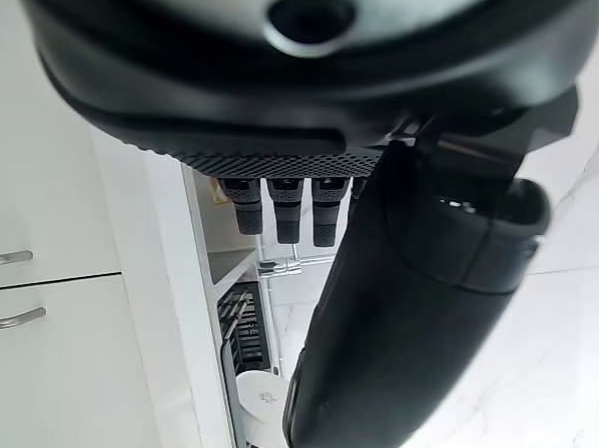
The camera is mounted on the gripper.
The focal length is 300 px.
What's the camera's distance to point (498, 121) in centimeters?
Around 5.6 cm.
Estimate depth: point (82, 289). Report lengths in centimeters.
The depth is 31.9 cm.
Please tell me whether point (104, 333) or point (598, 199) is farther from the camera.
Point (598, 199) is farther.
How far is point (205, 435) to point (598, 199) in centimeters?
Around 99.0 cm.
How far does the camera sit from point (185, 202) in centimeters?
Depth: 28.2 cm.
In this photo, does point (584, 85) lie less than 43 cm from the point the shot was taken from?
No
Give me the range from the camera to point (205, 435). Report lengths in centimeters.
Maybe 29.8 cm.
